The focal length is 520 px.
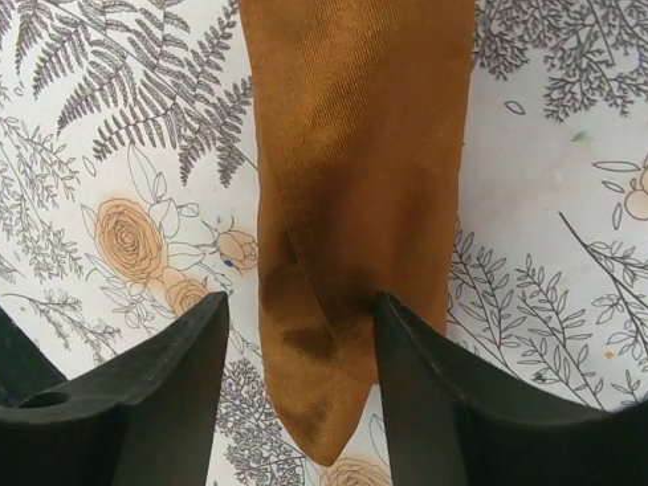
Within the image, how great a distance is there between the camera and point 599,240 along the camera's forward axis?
145 millimetres

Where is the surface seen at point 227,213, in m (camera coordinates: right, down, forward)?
(-0.037, -0.011, 0.195)

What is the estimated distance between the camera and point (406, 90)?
0.134 meters

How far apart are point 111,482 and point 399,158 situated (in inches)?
4.16

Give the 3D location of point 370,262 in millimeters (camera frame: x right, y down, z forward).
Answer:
(13, 6, 150)

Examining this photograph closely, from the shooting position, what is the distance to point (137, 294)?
233 mm

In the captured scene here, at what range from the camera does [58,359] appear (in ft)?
0.921

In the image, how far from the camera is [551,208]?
0.483 ft

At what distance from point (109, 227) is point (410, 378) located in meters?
0.171

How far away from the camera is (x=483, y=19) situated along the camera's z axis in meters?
0.137

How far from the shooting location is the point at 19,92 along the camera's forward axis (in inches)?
8.61

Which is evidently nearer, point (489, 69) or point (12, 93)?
point (489, 69)

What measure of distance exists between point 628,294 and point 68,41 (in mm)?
213

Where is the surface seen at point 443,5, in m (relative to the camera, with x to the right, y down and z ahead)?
(0.029, -0.059, 0.129)

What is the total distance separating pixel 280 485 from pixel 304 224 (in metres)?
0.153

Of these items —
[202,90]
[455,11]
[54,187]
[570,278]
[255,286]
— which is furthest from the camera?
[54,187]

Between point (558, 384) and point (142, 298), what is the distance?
0.561ft

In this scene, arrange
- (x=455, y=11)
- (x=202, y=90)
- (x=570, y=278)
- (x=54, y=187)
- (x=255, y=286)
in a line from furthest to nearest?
(x=54, y=187) → (x=255, y=286) → (x=202, y=90) → (x=570, y=278) → (x=455, y=11)

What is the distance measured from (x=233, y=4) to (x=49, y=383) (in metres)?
0.243

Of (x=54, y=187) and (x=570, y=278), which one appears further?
(x=54, y=187)

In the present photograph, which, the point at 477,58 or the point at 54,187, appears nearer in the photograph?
the point at 477,58

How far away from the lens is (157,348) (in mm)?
99

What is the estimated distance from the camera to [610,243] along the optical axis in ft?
0.473
